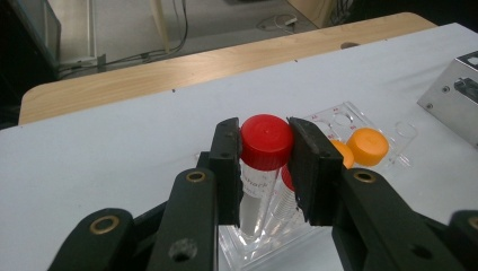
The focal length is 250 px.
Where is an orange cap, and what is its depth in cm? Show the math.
Pixel: (368, 143)
Edge pixels: (354, 132), (380, 159)
Span in pixels = √((380 − 354)² + (159 − 132)²) = 37 px
True span ≈ 2.0 cm
Depth = focal length × true span / span in pixels = 250 × 2.0 / 37 = 13.5 cm
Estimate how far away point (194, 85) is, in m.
0.35
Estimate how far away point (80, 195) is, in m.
0.24
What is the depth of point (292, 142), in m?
0.10
